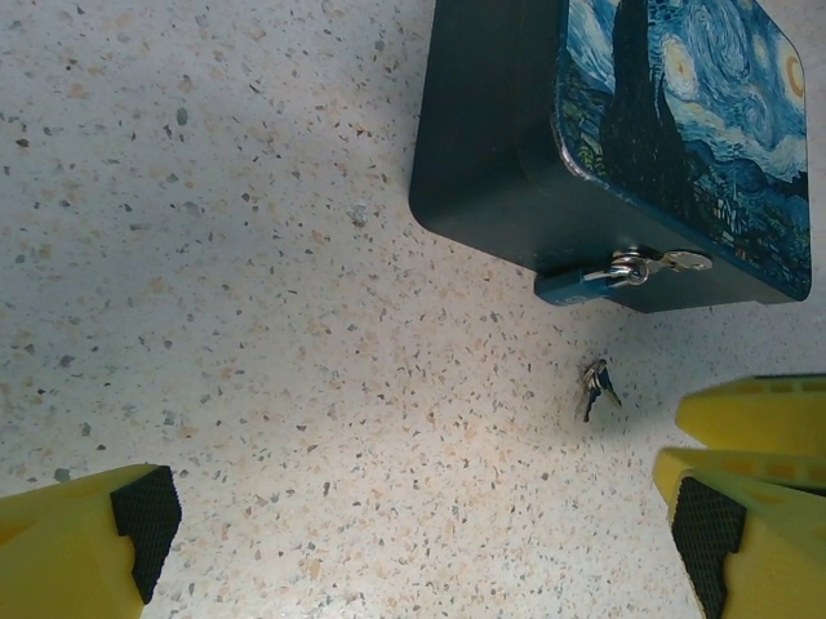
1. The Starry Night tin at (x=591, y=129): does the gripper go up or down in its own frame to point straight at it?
up
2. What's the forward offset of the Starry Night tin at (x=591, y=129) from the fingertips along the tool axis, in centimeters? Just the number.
8.3
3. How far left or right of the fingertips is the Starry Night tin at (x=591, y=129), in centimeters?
right 4.8
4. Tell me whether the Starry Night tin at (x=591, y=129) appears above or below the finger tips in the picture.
above
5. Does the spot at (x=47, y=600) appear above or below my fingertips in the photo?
below
